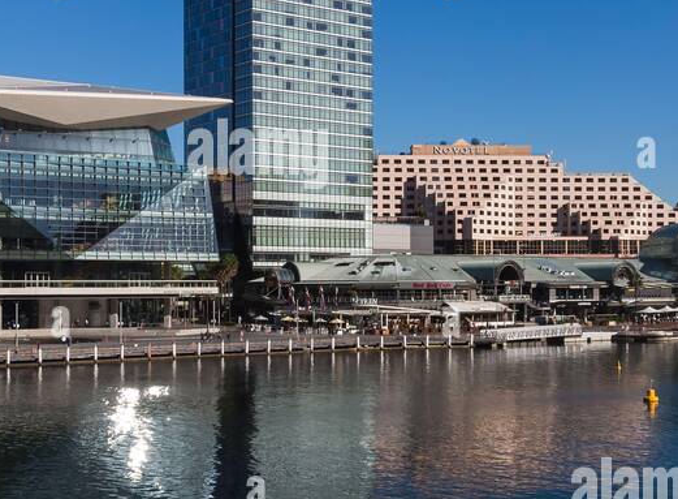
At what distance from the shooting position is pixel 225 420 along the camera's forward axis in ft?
227

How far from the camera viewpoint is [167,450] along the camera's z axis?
57824 millimetres

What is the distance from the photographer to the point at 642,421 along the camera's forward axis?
71376 millimetres

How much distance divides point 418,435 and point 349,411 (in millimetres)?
10560

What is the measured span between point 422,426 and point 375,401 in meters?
11.4

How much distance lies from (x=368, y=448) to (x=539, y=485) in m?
11.4

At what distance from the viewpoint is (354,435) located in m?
63.7

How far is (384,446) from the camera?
60.3 m

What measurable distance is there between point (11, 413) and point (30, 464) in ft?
57.4

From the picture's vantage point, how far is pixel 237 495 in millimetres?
47361

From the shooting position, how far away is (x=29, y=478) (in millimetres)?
49703

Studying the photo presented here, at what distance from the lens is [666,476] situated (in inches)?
2084

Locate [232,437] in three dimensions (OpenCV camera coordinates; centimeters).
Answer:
(-584, 1017, 6260)

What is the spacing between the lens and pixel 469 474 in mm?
52586

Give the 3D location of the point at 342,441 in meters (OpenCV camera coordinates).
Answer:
(0.14, 10.17, 61.81)

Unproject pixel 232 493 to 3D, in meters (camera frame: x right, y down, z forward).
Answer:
(-4.46, 10.08, 47.88)
